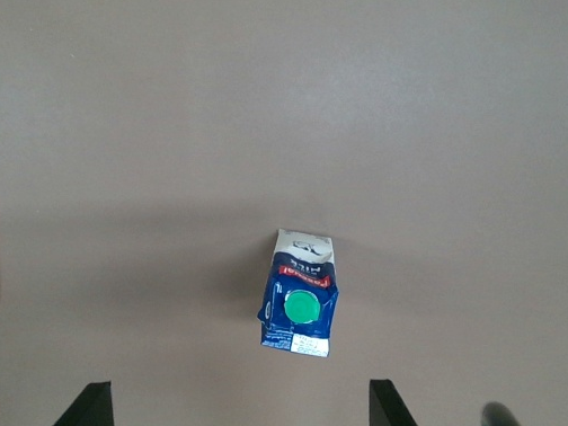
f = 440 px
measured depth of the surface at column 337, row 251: 62.2 cm
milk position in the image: column 299, row 295
